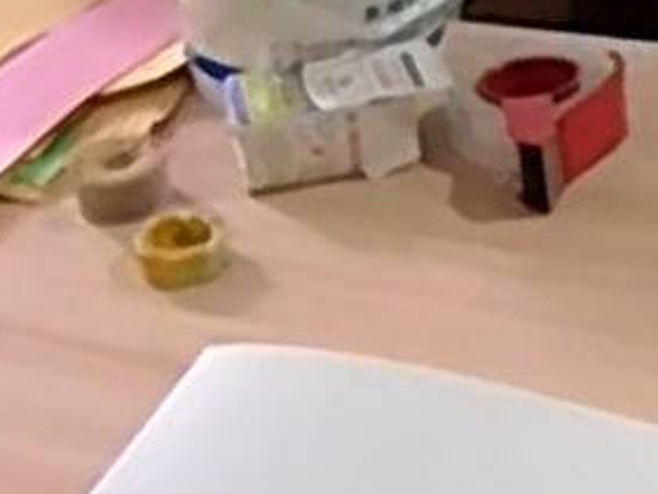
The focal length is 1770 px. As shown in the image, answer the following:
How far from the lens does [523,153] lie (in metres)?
1.238

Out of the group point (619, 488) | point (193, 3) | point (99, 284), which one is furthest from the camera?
point (193, 3)

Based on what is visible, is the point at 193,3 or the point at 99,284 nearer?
the point at 99,284

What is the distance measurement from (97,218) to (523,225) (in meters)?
0.306

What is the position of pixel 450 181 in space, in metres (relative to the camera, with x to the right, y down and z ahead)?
(0.087, -0.047, 1.289)

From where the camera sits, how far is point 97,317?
1.184 meters

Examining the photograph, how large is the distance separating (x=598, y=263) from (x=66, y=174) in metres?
0.392

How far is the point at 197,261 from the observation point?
120.9 cm

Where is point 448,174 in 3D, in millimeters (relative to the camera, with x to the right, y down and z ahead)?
(86, -53, 1292)

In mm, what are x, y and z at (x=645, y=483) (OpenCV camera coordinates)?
(91, 69, 521)

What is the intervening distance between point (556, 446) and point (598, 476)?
0.61 inches

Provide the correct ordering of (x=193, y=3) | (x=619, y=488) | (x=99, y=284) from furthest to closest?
(x=193, y=3)
(x=99, y=284)
(x=619, y=488)

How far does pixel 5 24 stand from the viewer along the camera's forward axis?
1.473m

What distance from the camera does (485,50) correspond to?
1.390m

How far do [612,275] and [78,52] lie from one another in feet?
1.609

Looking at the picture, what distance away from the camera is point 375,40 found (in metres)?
1.329

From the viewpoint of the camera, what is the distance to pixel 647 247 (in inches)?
48.75

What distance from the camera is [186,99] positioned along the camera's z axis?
141.6cm

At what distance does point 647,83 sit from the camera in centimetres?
136.0

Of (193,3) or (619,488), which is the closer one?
(619,488)

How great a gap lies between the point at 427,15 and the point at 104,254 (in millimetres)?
321

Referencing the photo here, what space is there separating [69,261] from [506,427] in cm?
74.2

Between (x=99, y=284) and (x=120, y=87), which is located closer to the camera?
(x=99, y=284)
